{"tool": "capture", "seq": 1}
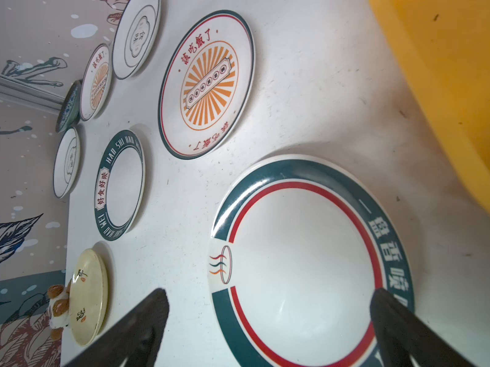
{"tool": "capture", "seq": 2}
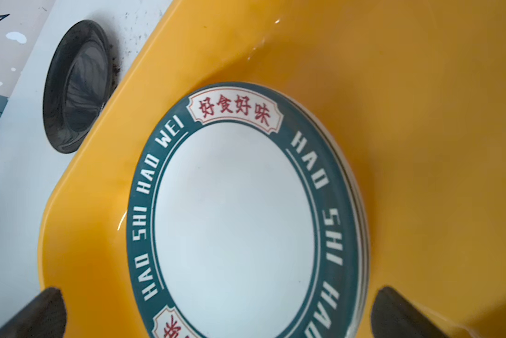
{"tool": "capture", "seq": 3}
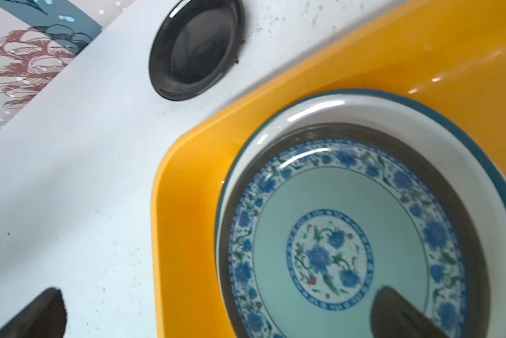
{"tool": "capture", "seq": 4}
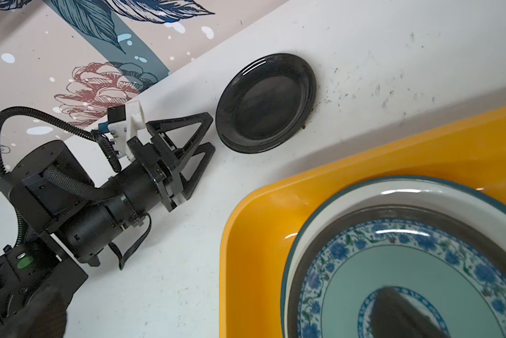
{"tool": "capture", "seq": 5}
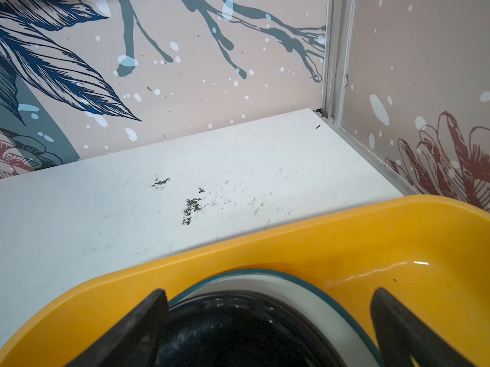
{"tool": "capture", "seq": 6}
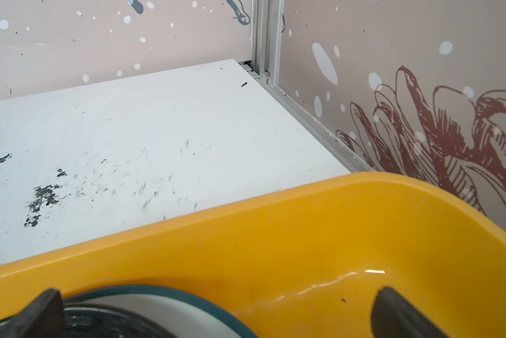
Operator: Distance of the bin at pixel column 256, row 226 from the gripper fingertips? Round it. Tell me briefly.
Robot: It's 9 cm.
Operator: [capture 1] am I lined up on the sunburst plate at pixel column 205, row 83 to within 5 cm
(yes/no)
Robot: No
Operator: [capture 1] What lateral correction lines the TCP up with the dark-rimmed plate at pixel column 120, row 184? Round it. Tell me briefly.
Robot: About 27 cm left.
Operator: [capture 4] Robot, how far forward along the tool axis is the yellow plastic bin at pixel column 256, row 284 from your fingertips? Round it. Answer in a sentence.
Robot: The yellow plastic bin at pixel column 256, row 284 is 14 cm ahead.
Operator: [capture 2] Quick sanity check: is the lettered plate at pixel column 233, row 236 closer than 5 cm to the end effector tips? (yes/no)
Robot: No
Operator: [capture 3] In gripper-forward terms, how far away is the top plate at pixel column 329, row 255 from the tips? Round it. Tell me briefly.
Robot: 8 cm or so.
